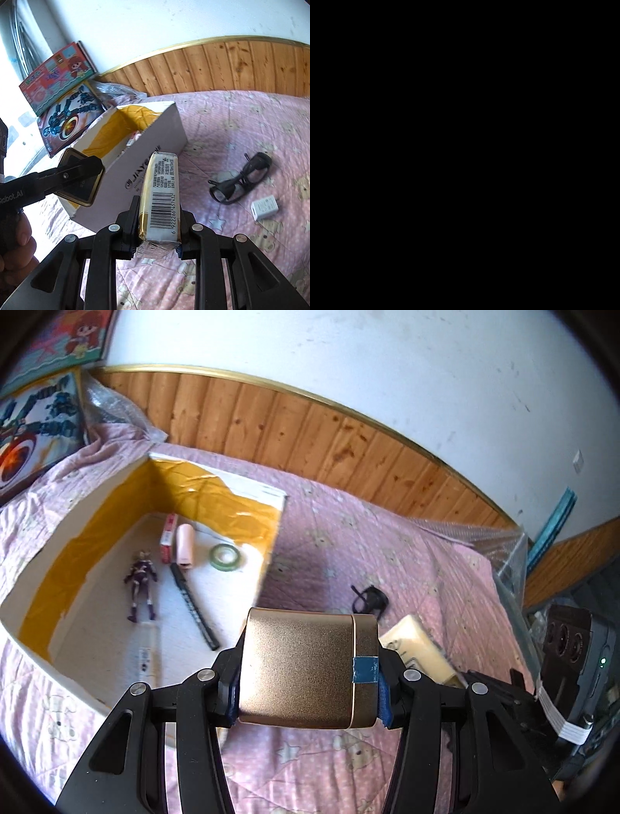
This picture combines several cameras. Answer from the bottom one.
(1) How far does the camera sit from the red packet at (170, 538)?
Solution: 0.285 meters
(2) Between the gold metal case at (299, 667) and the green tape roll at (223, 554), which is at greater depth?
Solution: the green tape roll
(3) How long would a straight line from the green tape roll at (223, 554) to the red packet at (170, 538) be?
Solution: 0.087 meters
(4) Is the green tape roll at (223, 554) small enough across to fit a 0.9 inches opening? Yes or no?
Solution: no
